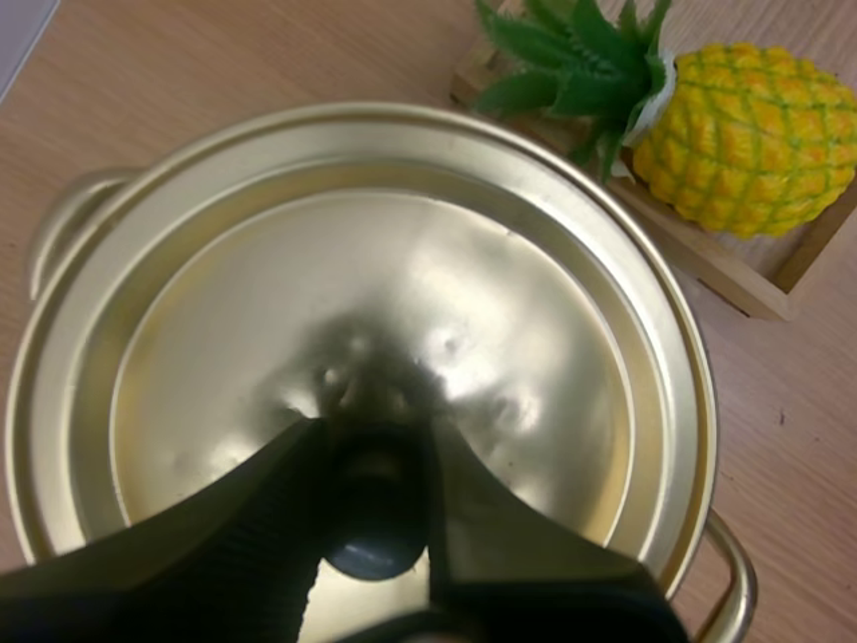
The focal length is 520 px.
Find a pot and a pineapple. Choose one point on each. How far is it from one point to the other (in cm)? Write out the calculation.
Pot: pixel (403, 260), depth ≈ 13.3 cm
Pineapple: pixel (739, 133), depth ≈ 15.2 cm
Offset in the image plane ≈ 10.5 cm
Depth offset = 15.2 - 13.3 = 1.9 cm
Total distance = √(offset in the image plane² + depth offset²) = √(10.5² + 1.9²) = 10.7 cm
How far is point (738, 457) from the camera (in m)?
0.232
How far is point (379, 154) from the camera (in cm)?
12.6
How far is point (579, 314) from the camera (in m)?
0.136
